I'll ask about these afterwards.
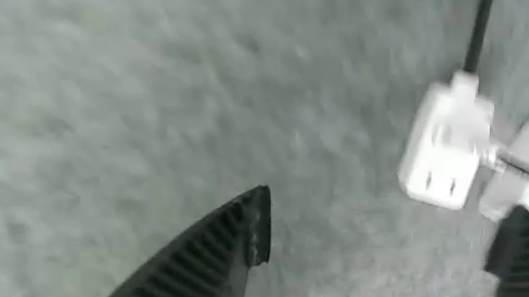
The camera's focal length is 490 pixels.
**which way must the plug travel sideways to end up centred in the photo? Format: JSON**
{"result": "left"}

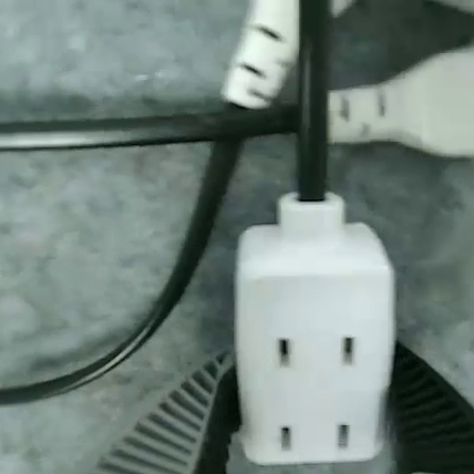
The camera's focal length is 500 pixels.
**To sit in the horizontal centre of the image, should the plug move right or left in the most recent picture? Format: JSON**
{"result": "left"}

